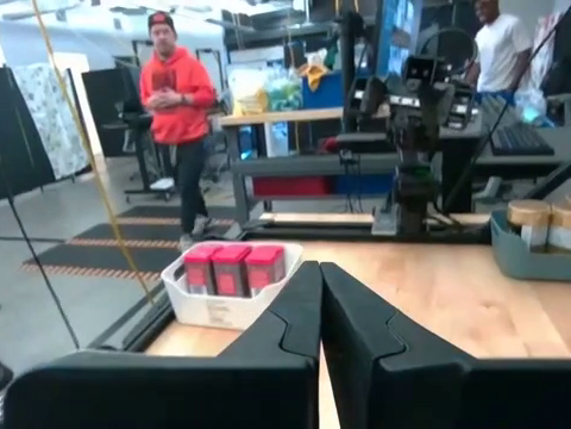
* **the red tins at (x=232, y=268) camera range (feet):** 2.0
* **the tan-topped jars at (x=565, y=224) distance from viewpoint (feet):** 1.9
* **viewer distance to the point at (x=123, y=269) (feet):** 9.1
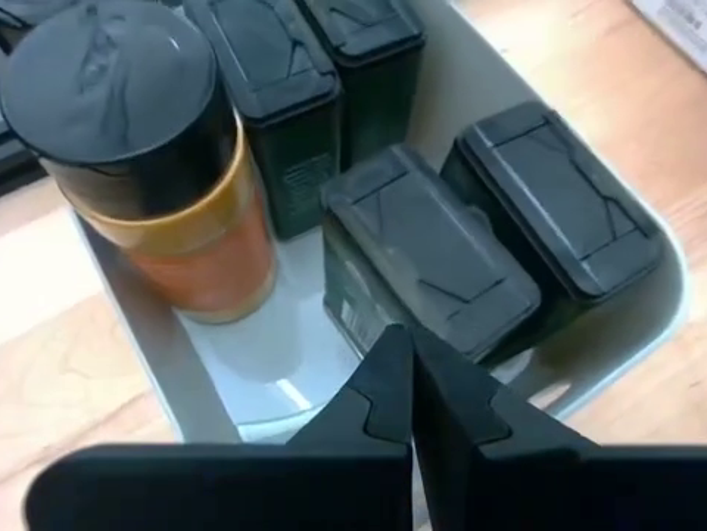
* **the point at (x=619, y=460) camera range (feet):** 0.1
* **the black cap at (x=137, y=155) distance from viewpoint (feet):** 0.3
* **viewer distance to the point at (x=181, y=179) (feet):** 0.3
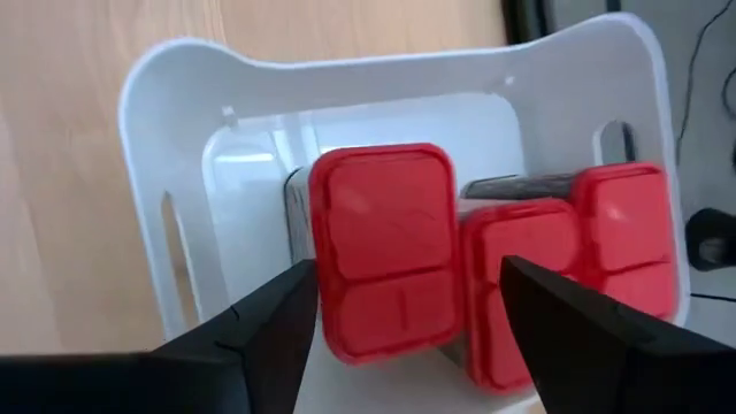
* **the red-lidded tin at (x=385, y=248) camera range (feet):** 0.4
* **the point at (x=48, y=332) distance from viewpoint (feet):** 0.5
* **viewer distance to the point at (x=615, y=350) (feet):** 0.2
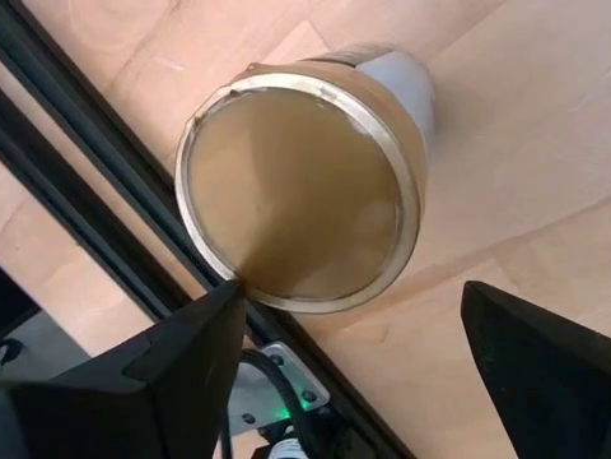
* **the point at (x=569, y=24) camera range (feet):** 0.5
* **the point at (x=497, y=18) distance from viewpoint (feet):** 0.5
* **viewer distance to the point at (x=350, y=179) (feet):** 0.3
